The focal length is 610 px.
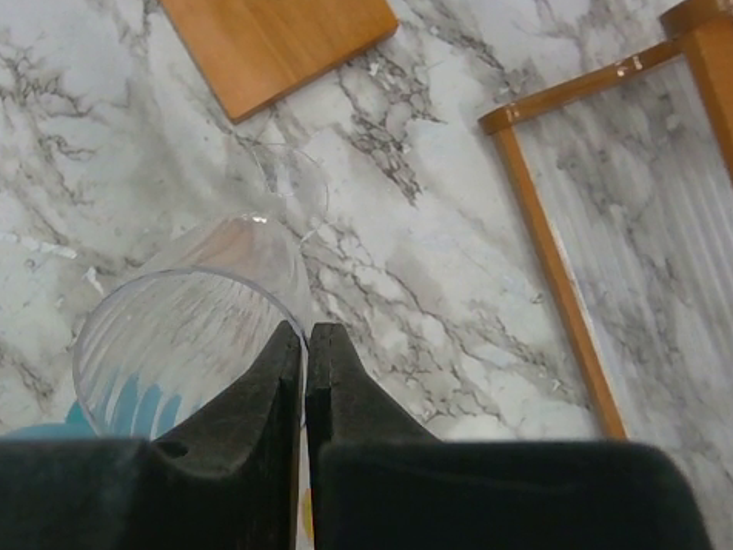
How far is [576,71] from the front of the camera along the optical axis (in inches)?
15.93

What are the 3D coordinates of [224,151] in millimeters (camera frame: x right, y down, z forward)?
(-91, -78, 380)

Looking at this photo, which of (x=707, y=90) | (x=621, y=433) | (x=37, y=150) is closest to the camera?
(x=707, y=90)

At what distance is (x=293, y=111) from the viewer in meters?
0.384

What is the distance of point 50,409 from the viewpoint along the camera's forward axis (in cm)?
37.4

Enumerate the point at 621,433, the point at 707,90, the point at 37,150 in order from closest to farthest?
the point at 707,90
the point at 37,150
the point at 621,433

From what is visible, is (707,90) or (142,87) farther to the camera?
(142,87)

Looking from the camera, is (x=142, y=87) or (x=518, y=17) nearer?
(x=142, y=87)

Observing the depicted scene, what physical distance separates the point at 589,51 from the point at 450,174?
126 mm

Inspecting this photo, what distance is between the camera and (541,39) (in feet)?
1.316

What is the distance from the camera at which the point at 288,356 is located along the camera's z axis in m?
0.116

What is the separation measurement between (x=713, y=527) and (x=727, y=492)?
26 millimetres

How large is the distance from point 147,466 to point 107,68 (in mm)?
396

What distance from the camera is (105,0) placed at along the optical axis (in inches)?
14.52

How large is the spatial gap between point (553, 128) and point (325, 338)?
12.75 inches

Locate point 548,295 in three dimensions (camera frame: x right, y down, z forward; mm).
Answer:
(120, 13, 407)

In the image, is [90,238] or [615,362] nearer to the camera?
[90,238]

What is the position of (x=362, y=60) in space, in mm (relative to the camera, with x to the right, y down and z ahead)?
(-3, -138, 388)

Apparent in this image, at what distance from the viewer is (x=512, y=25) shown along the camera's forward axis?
39.9 centimetres

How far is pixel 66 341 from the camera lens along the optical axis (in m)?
0.374

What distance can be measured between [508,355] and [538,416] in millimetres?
46

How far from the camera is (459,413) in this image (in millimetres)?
403

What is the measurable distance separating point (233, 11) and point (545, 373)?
305 millimetres
